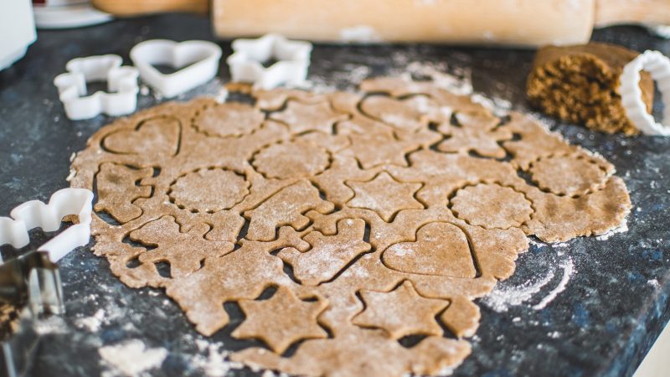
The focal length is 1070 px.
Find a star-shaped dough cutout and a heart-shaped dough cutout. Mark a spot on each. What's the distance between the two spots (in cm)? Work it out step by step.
Star-shaped dough cutout: pixel (400, 312), depth ≈ 67.2 cm
Heart-shaped dough cutout: pixel (433, 253), depth ≈ 72.4 cm
Gap in the image plane ≈ 4.2 cm
Depth gap = 72.4 − 67.2 = 5.2 cm
Straight-line distance = √(gap in the image plane² + depth gap²) = √(4.2² + 5.2²) = 6.7 cm
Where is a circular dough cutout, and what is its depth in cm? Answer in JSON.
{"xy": [208, 190], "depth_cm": 78.0}
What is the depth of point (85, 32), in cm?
101.4
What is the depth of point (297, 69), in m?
0.94
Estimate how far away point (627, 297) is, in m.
0.70
